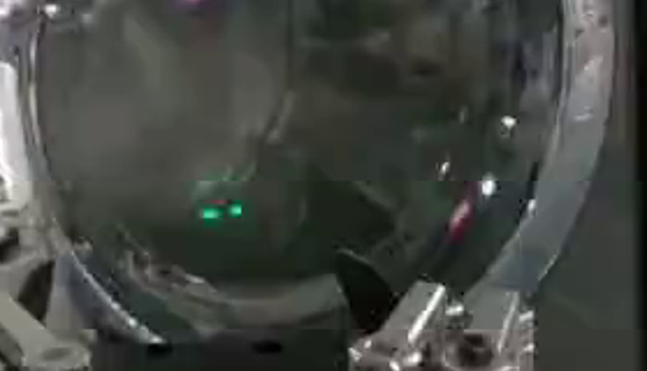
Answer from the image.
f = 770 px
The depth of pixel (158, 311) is 56 cm.
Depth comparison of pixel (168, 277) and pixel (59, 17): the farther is pixel (168, 277).
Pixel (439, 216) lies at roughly 67 cm from the camera.
